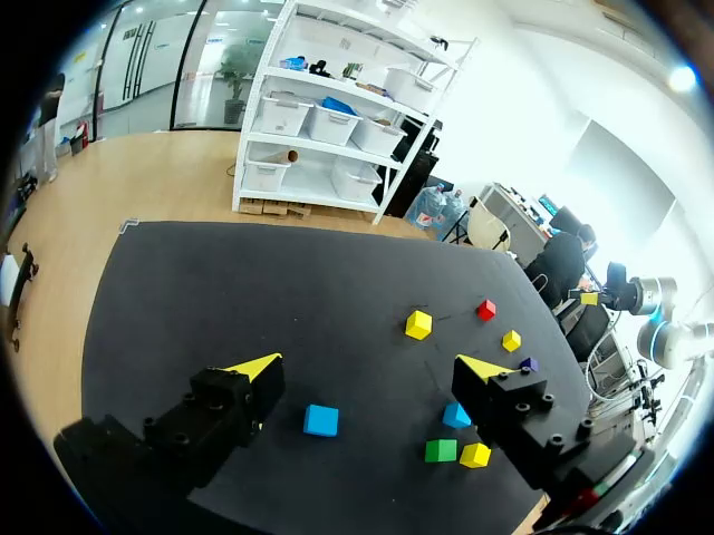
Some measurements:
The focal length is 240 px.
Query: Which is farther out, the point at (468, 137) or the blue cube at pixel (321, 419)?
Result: Of the point at (468, 137) and the blue cube at pixel (321, 419), the more remote from the camera is the point at (468, 137).
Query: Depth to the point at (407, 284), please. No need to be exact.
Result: The scene depth at the point at (407, 284) is 0.4 meters.
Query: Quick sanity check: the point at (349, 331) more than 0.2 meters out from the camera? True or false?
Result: True
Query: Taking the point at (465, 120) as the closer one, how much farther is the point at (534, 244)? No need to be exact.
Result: The range offset of the point at (534, 244) beyond the point at (465, 120) is 0.6 meters.
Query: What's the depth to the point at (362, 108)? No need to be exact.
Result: Relative to the camera, the point at (362, 108) sits at a depth of 1.5 meters.
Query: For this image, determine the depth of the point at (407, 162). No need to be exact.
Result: The estimated depth of the point at (407, 162) from the camera is 1.5 meters.
